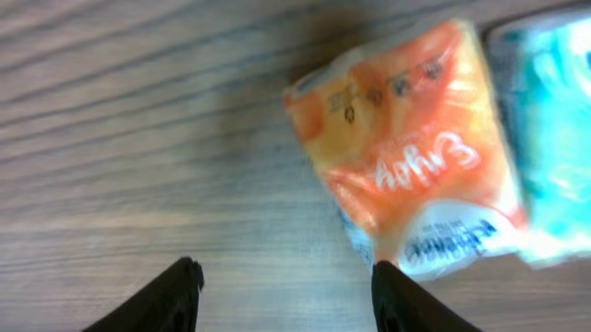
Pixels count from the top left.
Copying the photo's arrangement of the teal packet at pixel (554, 138) and the orange packet at pixel (406, 157) onto a shelf, which side would the orange packet at pixel (406, 157) occupy, left or right?
Answer:
left
Would the orange packet at pixel (406, 157) have to move leftward in the image to sit directly above or below the teal packet at pixel (554, 138)?
Answer:
no
